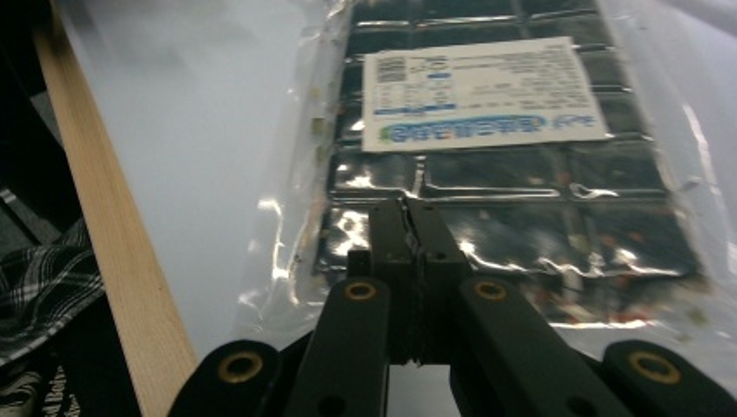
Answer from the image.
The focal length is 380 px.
Vertical direction in the photo, the white label at [477, 105] to the plaid sleeve at [35, 287]: down.
toward the white label at [477, 105], the camera-relative depth direction for the plaid sleeve at [35, 287]: closer
The side of the image the white label at [477, 105] must move toward to reach the plaid sleeve at [35, 287] is the left.
